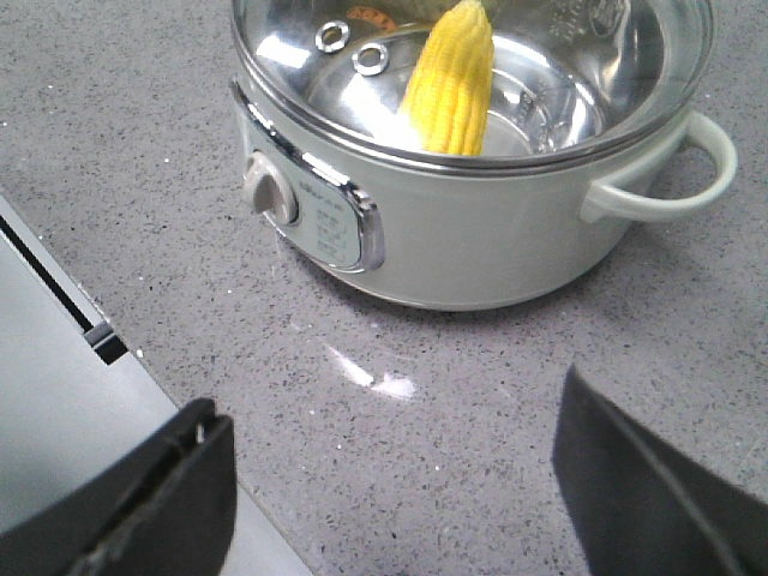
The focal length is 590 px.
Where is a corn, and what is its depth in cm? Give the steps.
Pixel: (447, 101)
Endpoints: (414, 69), (490, 81)
Apparent span = √((490 − 414)² + (81 − 69)²) = 77 px
Real span ≈ 4.4 cm
Depth = focal length × real span / apparent span = 590 × 4.4 / 77 = 33.7 cm
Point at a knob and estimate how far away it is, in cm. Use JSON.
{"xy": [268, 192], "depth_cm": 29.7}
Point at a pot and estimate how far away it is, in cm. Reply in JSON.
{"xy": [423, 228], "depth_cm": 26.6}
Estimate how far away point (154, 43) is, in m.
0.490
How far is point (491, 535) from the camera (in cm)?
29.1
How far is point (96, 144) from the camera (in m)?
0.428
